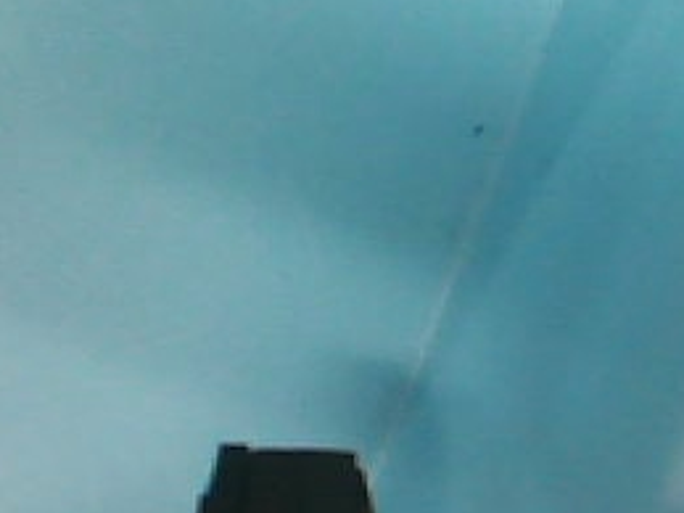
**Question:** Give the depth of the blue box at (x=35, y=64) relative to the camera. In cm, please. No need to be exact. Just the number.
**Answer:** 19

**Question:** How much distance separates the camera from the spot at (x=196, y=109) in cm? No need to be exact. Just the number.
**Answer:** 19

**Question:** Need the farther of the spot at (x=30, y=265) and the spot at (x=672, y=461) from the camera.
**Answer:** spot at (x=30, y=265)

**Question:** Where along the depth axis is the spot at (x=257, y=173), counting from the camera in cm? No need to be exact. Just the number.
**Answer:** 19

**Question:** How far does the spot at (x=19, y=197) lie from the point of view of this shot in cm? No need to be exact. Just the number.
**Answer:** 19

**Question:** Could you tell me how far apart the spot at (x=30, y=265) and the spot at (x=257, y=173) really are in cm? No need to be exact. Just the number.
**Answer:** 3

